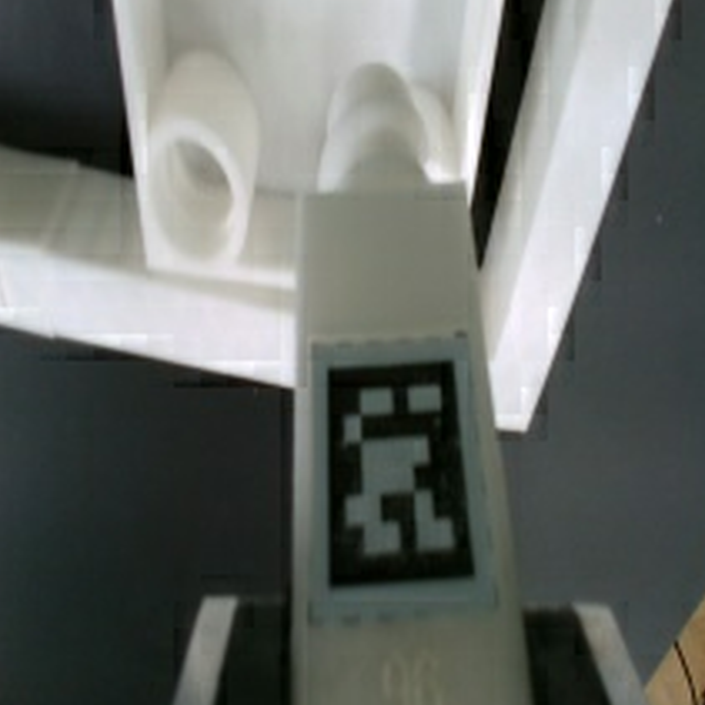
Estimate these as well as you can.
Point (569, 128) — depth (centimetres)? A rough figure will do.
15 centimetres or so.
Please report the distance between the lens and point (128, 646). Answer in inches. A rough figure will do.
That's 13 inches.
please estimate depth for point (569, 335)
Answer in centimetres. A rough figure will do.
Maybe 22 centimetres.
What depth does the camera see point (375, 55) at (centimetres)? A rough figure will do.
Roughly 17 centimetres from the viewpoint.
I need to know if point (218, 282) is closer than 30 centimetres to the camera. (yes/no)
yes
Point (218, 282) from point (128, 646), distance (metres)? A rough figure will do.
Around 0.20 metres, point to point.
